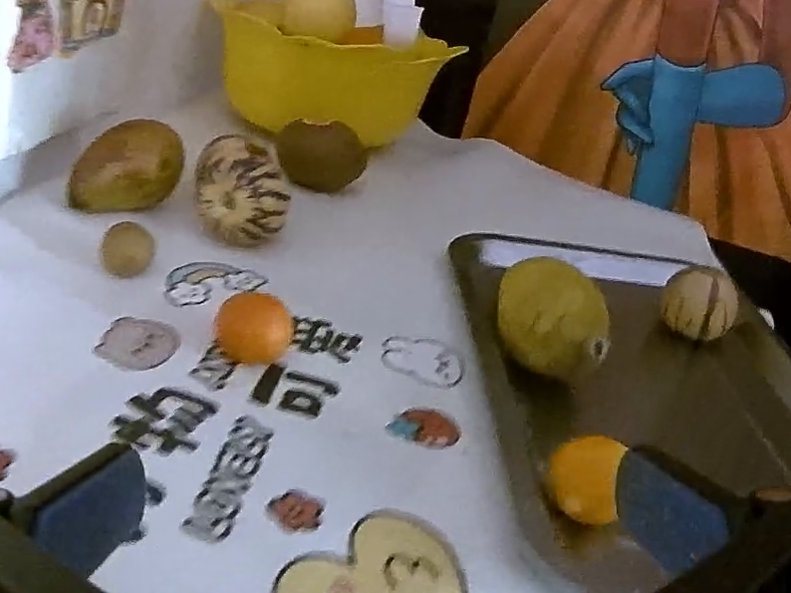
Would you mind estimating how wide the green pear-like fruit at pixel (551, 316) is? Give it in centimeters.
It measures about 5.5 cm.
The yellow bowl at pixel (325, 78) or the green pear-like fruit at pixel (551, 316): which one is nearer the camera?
The green pear-like fruit is nearer the lens.
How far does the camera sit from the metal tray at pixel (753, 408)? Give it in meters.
Roughly 0.359 m.
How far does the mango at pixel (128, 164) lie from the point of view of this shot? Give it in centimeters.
About 39.0 cm.
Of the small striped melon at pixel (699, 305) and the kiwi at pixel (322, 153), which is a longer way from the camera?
The more distant is the kiwi.
